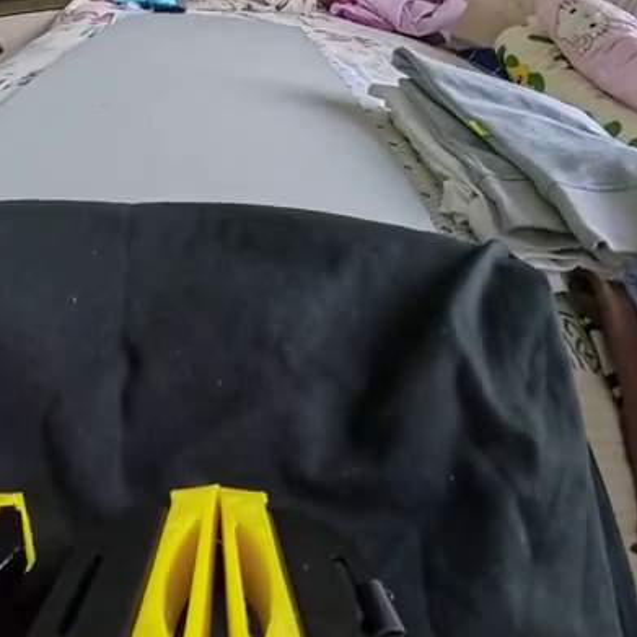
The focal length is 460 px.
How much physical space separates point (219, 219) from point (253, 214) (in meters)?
0.024

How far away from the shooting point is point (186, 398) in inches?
7.97

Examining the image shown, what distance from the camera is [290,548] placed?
87mm

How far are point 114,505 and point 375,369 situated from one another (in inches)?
5.75

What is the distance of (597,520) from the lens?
21.9 cm

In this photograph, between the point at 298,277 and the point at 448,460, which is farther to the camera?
the point at 298,277

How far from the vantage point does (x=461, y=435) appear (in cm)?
21.7

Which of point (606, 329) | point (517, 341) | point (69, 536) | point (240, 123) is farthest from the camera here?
point (240, 123)

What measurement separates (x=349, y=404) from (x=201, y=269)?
117 mm

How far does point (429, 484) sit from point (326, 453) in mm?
50

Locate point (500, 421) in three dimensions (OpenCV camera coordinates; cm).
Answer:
(9.3, 4.5, 22.4)

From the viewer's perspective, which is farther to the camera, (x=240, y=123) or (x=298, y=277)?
(x=240, y=123)

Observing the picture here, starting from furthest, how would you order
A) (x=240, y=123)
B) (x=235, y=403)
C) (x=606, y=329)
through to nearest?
(x=240, y=123) → (x=606, y=329) → (x=235, y=403)

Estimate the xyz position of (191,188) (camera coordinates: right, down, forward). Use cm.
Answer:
(-10.0, -11.3, 38.5)

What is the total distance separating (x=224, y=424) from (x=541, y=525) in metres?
0.160

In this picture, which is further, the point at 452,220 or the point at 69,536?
the point at 452,220

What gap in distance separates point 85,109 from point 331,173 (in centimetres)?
29.9

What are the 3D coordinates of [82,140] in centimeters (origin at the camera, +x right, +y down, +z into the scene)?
(-22.0, -19.6, 43.0)

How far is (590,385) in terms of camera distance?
0.369 meters

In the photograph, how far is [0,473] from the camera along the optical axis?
150 millimetres

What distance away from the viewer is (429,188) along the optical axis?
525 millimetres

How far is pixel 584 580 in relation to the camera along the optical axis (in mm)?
190

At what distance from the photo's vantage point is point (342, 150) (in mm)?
536
